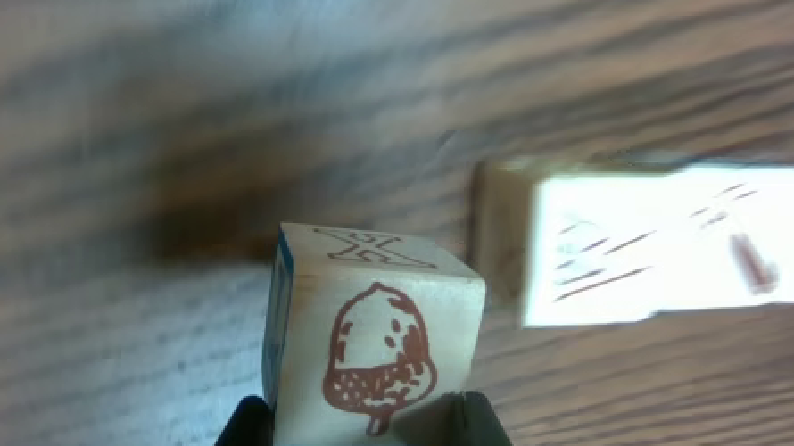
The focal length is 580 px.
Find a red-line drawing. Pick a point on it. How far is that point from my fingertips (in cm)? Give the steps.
Where the fingertips would meet: at (345, 429), depth ~ 9.5 cm
Red-line drawing: at (379, 377), depth ~ 8.8 cm
Ahead = object depth - fingertip depth = 8.8 - 9.5 = -0.7 cm
Right of the fingertips ~ 0.5 cm
Down from the fingertips ~ -1.1 cm
Distance = sqrt(ahead**2 + right**2 + down**2) = sqrt((-0.7)**2 + 0.5**2 + (-1.1)**2) = 1.4 cm
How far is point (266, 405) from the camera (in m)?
0.089
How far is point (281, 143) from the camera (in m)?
0.128
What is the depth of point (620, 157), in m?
0.144
